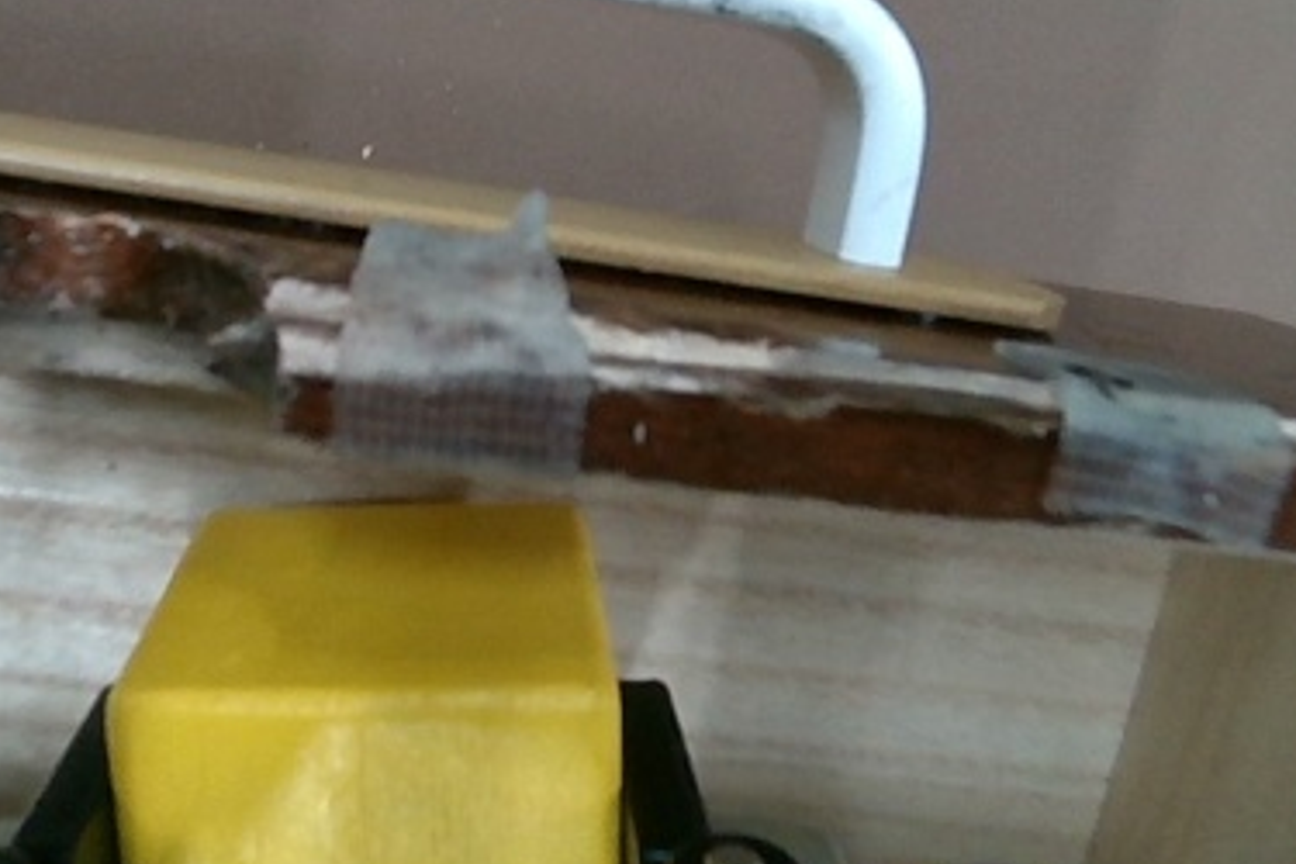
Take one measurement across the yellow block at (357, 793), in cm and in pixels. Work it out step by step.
Actual size: about 4.8 cm
Endpoints: (119, 793), (616, 793)
Apparent size = 616 - 119 = 497 px
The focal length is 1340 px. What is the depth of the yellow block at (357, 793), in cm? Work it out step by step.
Depth = focal length * actual size / apparent size = 1340 * 4.8 / 497 = 12.9 cm
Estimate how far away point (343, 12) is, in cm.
28.1
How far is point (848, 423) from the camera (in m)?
0.109
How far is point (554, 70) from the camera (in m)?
0.288
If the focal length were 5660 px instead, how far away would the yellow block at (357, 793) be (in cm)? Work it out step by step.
Depth = focal length * actual size / apparent size = 5660 * 4.8 / 497 = 54.7 cm
